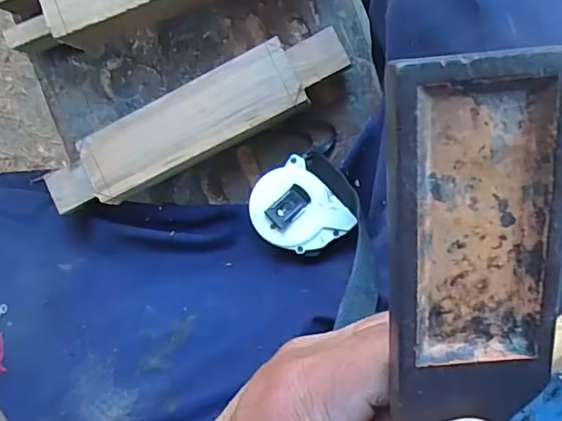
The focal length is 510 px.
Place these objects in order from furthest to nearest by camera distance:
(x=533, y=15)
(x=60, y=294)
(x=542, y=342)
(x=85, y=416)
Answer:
(x=60, y=294)
(x=85, y=416)
(x=533, y=15)
(x=542, y=342)

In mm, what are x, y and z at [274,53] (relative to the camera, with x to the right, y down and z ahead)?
(-5, -112, 365)

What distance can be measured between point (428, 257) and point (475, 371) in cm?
3.5

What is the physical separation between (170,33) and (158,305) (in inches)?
8.24

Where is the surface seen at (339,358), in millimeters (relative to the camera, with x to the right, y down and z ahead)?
(17, 44, 152)

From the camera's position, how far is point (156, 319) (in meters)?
0.36

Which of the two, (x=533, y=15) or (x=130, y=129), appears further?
(x=130, y=129)

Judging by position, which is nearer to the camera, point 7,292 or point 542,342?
point 542,342

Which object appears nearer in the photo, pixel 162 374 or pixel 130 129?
pixel 162 374

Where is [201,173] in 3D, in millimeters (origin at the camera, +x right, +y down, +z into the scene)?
(-65, -30, 413)

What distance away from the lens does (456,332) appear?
13.4 cm

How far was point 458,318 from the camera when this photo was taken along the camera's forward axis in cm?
13.3

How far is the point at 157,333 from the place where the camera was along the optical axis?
0.35 metres

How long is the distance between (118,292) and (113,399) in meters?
0.07

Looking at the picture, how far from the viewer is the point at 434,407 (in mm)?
137

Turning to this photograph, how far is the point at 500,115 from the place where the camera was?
116mm

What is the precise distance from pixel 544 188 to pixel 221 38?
322 mm

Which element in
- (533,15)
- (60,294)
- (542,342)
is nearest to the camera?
(542,342)

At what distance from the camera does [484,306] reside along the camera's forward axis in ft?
0.43

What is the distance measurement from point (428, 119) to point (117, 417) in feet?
0.99

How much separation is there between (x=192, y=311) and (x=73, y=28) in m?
0.21

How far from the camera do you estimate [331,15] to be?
1.265 feet

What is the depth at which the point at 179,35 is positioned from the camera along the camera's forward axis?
0.40 meters
